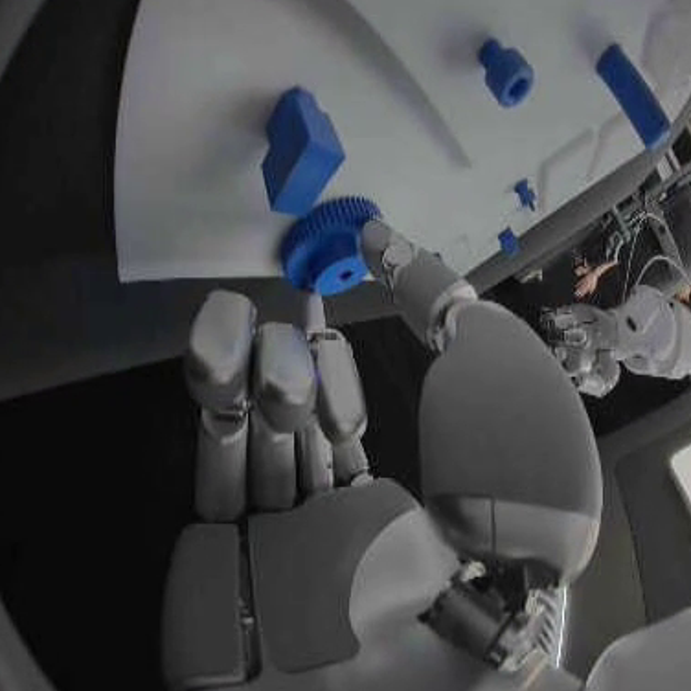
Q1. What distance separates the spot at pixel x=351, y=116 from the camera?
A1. About 2.9 inches.

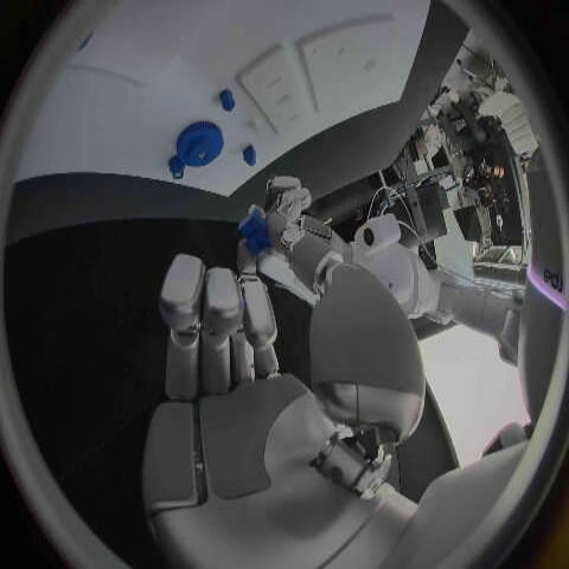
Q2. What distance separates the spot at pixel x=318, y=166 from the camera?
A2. About 14.9 inches.

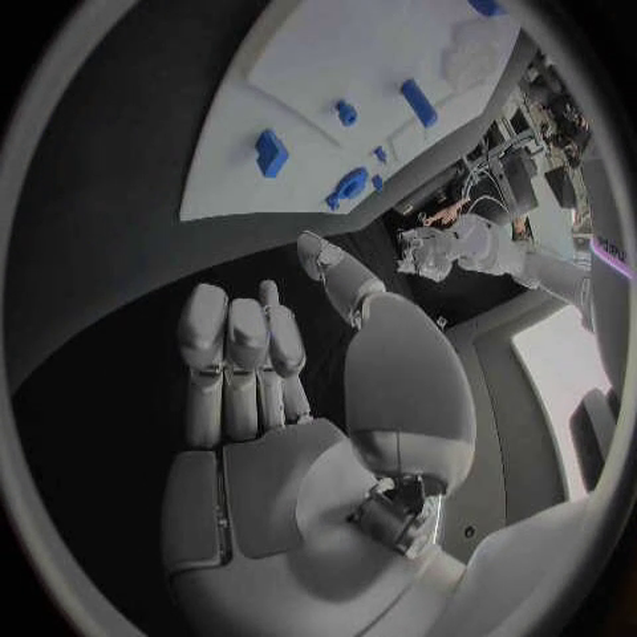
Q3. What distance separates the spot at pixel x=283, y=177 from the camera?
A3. About 6.7 inches.

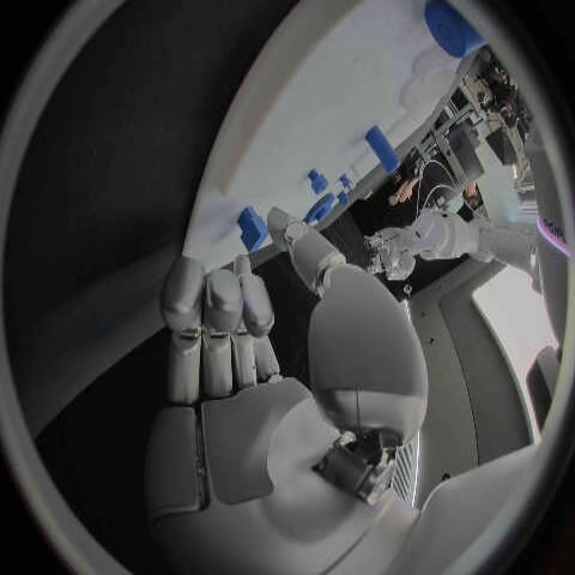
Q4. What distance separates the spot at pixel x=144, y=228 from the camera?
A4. About 2.6 inches.

